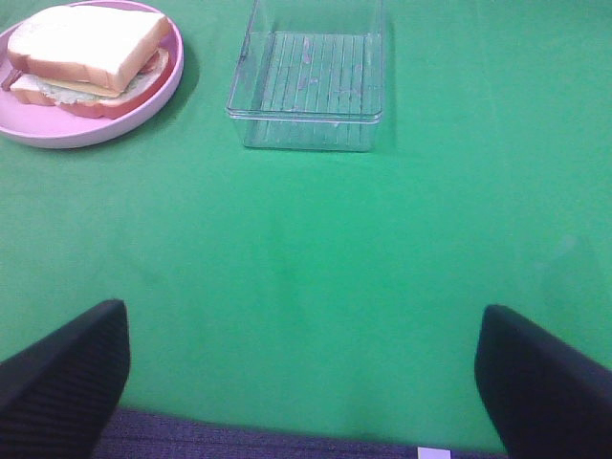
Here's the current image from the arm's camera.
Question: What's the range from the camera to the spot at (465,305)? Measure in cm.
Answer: 33.6

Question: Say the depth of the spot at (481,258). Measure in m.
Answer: 0.355

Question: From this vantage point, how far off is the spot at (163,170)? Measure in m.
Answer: 0.426

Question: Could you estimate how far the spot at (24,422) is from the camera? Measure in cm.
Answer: 7.2

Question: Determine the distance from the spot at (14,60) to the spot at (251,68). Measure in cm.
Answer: 21.3

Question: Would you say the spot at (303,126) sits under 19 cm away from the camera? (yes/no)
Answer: no

